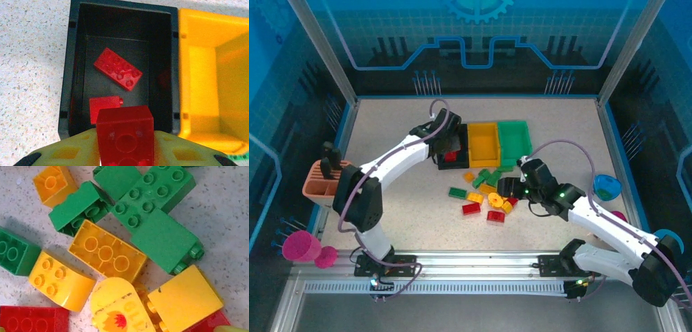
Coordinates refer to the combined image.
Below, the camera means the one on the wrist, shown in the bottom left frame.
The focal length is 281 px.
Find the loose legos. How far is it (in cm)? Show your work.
Location: (107, 252)
Edges: (97, 271), (117, 238)
Size in pixels = √((117 − 97)² + (271 − 238)²) = 39 px
Actual size ≈ 3.2 cm
Depth = focal length × actual size ÷ size in pixels = 281 × 3.2 ÷ 39 = 23.1 cm
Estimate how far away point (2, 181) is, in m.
0.322
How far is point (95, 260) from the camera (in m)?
0.231
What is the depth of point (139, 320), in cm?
19.2
